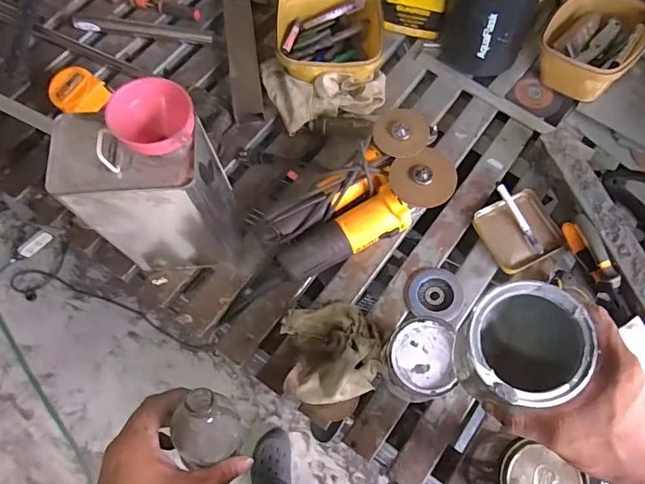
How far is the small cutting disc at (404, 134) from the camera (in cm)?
69.2
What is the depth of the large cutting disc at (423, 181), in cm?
67.2
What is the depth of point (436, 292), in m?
0.705
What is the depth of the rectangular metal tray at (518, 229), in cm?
74.8
